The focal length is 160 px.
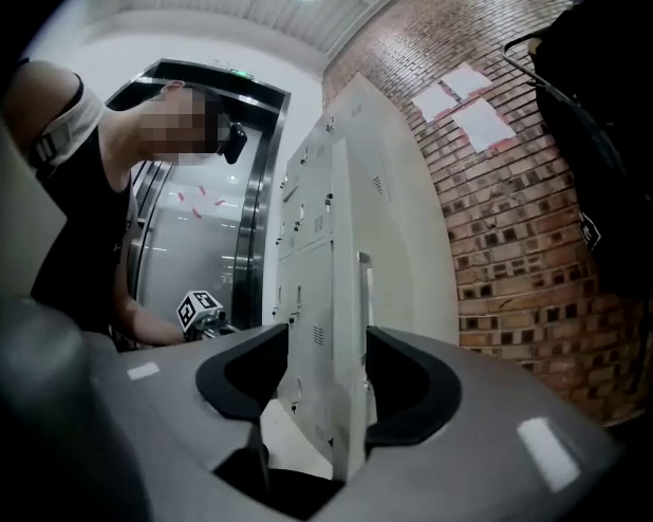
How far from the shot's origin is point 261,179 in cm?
131.3

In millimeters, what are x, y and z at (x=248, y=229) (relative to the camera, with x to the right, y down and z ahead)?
(-636, -251, 1219)

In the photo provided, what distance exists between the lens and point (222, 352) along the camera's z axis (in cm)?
5.3

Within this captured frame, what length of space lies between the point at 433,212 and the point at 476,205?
0.203 meters

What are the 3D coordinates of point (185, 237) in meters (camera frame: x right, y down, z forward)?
(-1.099, -0.174, 1.003)

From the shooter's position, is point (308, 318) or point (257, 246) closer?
point (308, 318)

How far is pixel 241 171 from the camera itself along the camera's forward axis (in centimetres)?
129.4

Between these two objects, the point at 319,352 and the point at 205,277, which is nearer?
the point at 319,352

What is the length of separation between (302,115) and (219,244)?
6.053ft

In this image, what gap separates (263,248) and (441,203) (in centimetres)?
111.1

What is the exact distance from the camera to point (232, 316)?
1049mm

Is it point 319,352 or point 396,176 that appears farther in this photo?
point 319,352

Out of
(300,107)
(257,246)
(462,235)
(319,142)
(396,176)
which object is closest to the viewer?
(396,176)

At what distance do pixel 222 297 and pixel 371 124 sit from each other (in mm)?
1359

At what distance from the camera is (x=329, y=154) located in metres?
0.712

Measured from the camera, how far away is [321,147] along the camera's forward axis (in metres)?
0.787

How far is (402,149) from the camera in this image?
504mm

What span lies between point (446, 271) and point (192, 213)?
167.8cm

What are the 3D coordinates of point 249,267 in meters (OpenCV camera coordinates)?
(-0.572, 0.054, 1.130)

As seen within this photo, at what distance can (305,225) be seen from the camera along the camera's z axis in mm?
801

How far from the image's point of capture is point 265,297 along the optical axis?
1.033 meters

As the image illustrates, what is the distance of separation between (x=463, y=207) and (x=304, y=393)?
1056 mm

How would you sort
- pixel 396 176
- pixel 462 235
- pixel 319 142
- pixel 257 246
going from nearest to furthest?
pixel 396 176 < pixel 462 235 < pixel 319 142 < pixel 257 246
